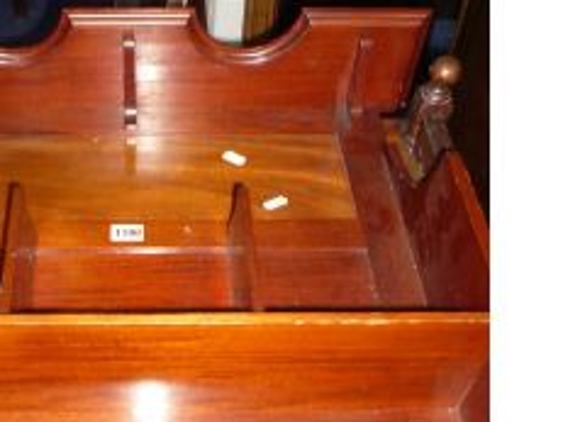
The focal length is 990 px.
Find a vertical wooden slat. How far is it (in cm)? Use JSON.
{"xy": [15, 254], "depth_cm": 117.5}
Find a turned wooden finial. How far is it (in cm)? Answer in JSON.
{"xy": [430, 120], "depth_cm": 127.1}
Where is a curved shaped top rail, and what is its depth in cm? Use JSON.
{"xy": [140, 71], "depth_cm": 134.3}
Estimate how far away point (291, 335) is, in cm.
98.9
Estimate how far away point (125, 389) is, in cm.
108.7
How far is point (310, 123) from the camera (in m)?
1.388
